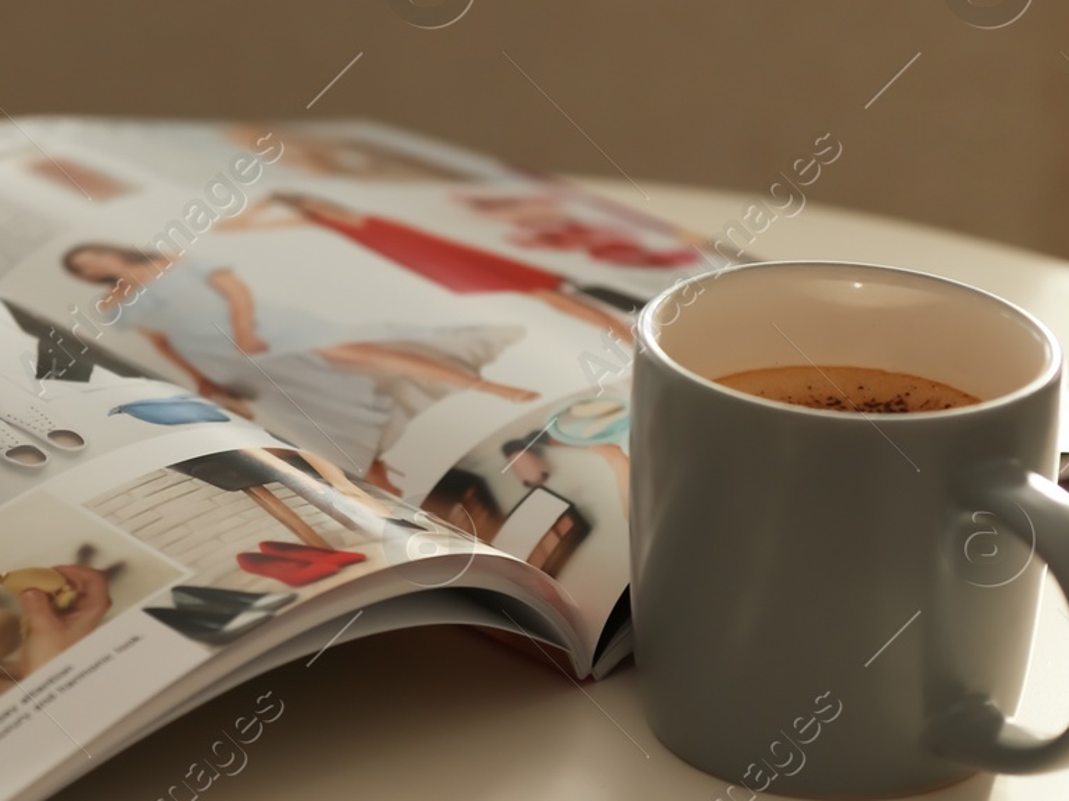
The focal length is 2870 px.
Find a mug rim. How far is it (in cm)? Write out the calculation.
Position in the image: (879, 420)
Edges: (638, 325), (1062, 357)
Span in the image = √((1062 − 638)² + (357 − 325)²) = 425 px
True span ≈ 8.6 cm
Depth = focal length × true span / span in the image = 2870 × 8.6 / 425 = 58.1 cm
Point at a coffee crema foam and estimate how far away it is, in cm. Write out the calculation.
Position in the image: (849, 388)
Edges: (716, 380), (977, 399)
Span in the image = √((977 − 716)² + (399 − 380)²) = 262 px
True span ≈ 5.5 cm
Depth = focal length × true span / span in the image = 2870 × 5.5 / 262 = 60.2 cm
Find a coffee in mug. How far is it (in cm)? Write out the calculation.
Position in the image: (860, 532)
Edges: (726, 272), (980, 768)
Span in the image = √((980 − 726)² + (768 − 272)²) = 557 px
True span ≈ 10.9 cm
Depth = focal length × true span / span in the image = 2870 × 10.9 / 557 = 56.2 cm
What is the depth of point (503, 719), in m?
0.601
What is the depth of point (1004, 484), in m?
0.549
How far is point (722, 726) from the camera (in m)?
0.574
